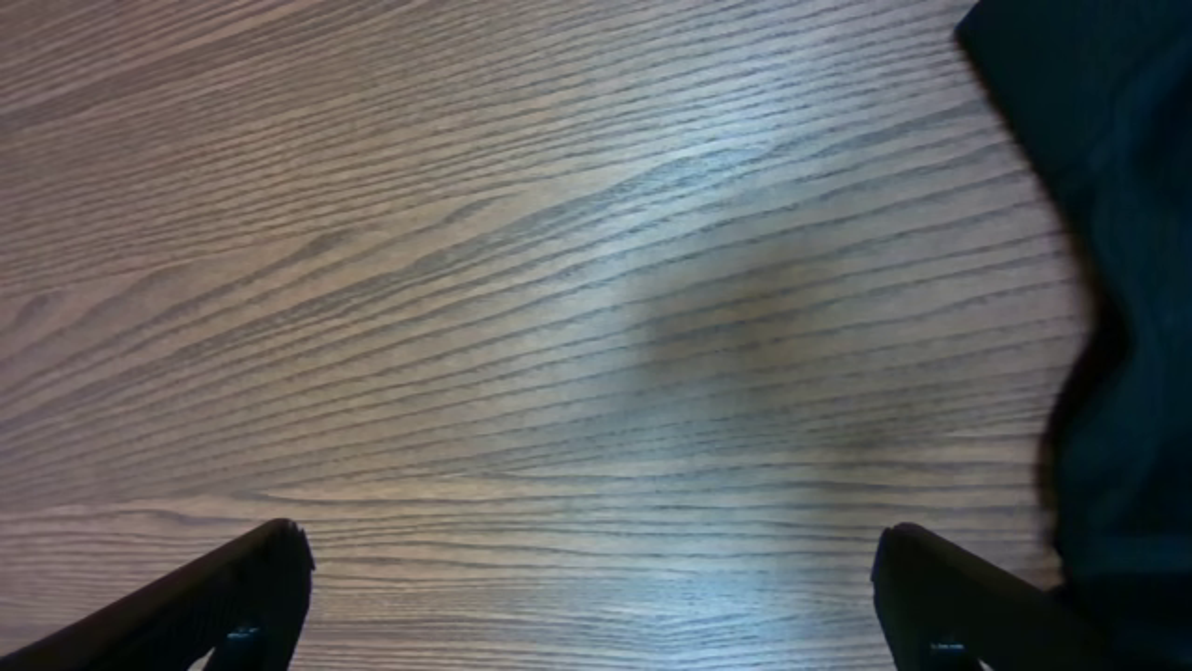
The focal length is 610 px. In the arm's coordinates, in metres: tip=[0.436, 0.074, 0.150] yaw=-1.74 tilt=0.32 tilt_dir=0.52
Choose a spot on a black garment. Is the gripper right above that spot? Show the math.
Black garment: at (1083, 62)
Spot straight below the gripper: (672, 352)
Offset right in the image ≈ 0.127 m
Offset up in the image ≈ 0.102 m
Image right, in the arm's axes = (cos(yaw), sin(yaw)) = (cos(-1.74), sin(-1.74)) = (-0.168, -0.986)
Image up, in the arm's axes = (-sin(yaw), cos(yaw)) = (0.986, -0.168)
Move = offset right × image right + offset up × image up = 0.127 × (-0.168, -0.986) + 0.102 × (0.986, -0.168) = (0.079, -0.142) m
Target = tip + move = (0.436, 0.074) + (0.079, -0.142) = (0.515, -0.068) m
Length of the move = √(0.079² + (-0.142)²) = 0.162 m
Lined up (within 0.02 m)? 0.162 ≥ 0.02, so no
